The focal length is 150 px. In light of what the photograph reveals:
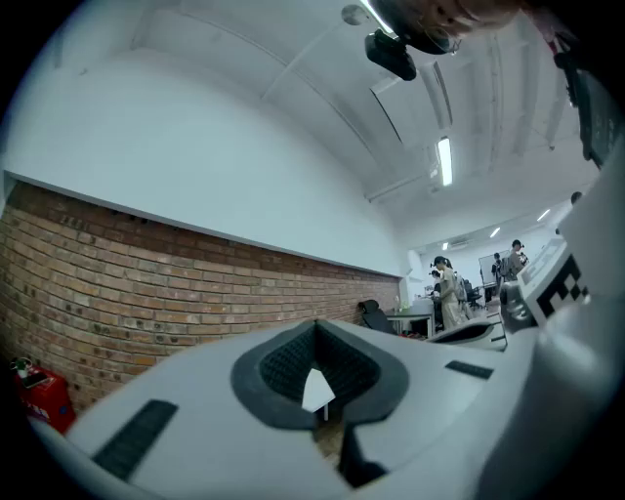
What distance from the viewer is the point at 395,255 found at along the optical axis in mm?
3152

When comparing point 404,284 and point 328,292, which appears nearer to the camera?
point 328,292

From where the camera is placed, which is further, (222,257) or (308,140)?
(308,140)

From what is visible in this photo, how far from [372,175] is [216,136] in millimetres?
2607

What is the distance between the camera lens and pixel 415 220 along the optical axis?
11.116 feet

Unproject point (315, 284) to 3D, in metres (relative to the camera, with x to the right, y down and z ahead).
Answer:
(0.022, 0.317, 1.287)

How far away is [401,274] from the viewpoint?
126.09 inches

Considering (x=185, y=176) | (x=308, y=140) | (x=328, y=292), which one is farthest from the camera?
(x=308, y=140)

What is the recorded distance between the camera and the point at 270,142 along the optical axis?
111.8 centimetres

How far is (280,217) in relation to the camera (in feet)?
3.313

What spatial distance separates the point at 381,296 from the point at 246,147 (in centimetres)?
266.1

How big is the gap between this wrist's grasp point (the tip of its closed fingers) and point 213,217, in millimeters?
804

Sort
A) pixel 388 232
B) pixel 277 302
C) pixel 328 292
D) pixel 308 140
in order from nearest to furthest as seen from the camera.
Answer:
pixel 277 302, pixel 328 292, pixel 308 140, pixel 388 232

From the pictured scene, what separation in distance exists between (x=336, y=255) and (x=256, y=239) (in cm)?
78.8

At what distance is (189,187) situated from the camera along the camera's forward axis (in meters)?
0.600

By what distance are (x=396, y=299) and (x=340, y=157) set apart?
2.467 meters

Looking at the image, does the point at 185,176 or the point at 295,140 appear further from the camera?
the point at 295,140

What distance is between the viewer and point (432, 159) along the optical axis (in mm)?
1784

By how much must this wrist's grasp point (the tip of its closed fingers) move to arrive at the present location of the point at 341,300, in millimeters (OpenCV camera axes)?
(286, 490, 1388)

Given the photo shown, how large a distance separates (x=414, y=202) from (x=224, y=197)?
4320mm

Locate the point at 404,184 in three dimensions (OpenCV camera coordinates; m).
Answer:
(1.511, -1.078, 2.103)

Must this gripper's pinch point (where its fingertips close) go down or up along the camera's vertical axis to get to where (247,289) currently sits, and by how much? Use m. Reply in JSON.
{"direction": "down", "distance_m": 0.199}

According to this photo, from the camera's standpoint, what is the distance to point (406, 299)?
3103 mm

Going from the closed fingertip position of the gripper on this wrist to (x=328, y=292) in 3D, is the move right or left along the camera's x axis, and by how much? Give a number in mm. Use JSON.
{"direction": "right", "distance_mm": 137}

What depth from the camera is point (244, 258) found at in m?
0.892

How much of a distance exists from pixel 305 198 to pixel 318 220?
0.748 ft

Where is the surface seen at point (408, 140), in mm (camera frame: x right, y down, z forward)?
(1224, -1404, 1445)
